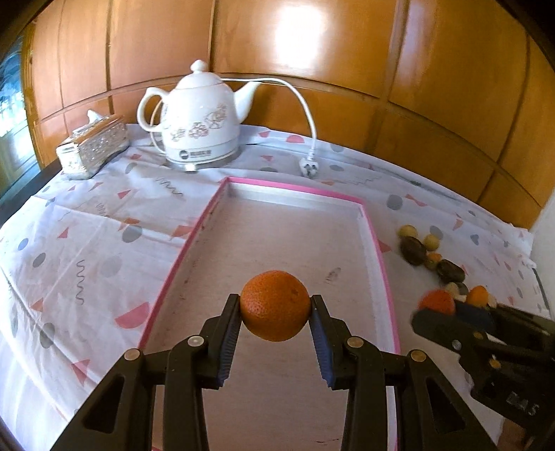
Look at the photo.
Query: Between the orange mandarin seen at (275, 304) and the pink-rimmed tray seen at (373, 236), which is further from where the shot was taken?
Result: The pink-rimmed tray.
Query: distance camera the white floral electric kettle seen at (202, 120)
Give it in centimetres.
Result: 30.4 cm.
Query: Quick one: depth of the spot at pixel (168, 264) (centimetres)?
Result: 20.3 cm.
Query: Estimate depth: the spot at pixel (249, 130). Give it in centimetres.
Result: 45.0 cm.
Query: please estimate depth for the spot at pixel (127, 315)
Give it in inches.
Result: 6.0 in.
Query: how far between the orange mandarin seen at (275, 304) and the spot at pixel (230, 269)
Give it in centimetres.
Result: 11.5 cm.
